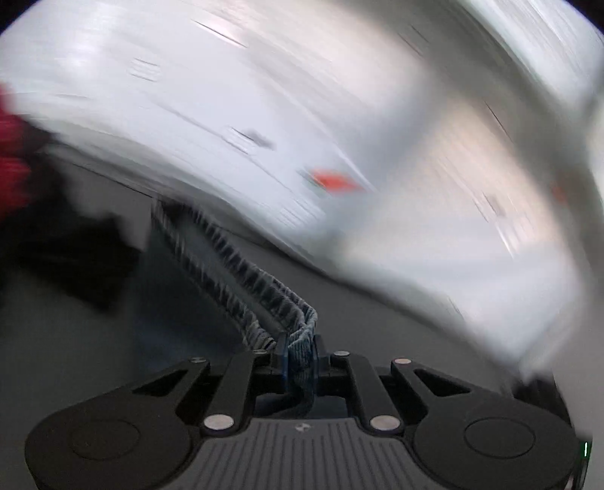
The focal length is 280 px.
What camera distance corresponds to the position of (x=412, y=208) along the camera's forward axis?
437mm

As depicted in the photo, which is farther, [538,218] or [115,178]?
[538,218]

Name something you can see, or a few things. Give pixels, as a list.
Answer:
- jeans [242,287]

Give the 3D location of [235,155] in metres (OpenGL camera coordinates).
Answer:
(-0.099, 0.173, -0.380)

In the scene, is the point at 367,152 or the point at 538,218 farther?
the point at 538,218

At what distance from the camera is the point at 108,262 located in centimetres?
26.3

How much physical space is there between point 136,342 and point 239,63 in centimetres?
35.3

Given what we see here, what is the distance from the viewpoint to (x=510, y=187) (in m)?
0.398

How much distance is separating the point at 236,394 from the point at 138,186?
0.438 meters

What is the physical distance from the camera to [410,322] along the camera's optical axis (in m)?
0.557

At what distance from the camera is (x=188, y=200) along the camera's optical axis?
0.418 meters

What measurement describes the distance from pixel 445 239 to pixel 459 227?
0.037 meters

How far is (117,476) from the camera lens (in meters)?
0.036

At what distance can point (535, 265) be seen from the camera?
527 mm

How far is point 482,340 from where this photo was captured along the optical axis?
2.289 feet

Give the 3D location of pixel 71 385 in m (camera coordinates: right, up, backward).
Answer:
(-0.196, -0.094, -0.166)

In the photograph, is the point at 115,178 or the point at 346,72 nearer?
the point at 346,72

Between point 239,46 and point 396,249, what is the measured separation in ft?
1.382
